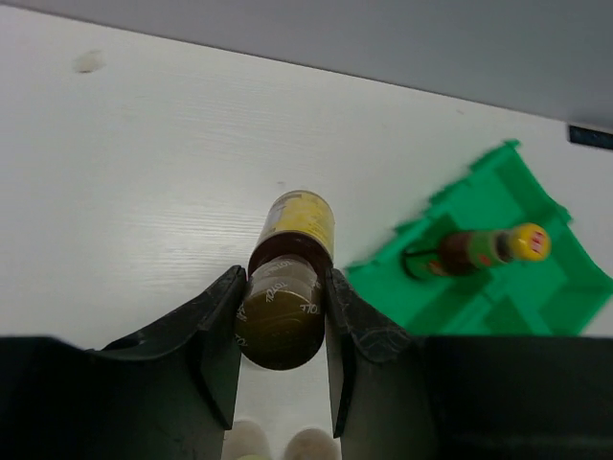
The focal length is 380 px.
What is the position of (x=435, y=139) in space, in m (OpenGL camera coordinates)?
(0.197, 0.137, -0.543)

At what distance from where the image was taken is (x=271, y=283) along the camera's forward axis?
11.5cm

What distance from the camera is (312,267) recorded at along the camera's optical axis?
0.142 meters

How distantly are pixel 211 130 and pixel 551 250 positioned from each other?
1.711 ft

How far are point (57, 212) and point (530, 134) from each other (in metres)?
0.670

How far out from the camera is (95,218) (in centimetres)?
41.2

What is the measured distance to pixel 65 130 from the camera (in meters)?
0.417

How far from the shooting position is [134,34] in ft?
1.485

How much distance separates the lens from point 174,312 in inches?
3.74

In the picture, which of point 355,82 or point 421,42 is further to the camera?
point 355,82

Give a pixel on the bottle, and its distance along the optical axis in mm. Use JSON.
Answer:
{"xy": [284, 315], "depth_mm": 112}

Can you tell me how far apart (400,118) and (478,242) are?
243 mm

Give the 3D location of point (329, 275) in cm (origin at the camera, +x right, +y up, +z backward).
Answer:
(1.0, -1.5, -13.2)

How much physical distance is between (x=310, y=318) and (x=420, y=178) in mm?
458

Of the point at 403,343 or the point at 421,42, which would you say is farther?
the point at 421,42

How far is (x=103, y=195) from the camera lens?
417mm

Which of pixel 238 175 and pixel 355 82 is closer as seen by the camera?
pixel 238 175

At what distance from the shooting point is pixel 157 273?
0.420m
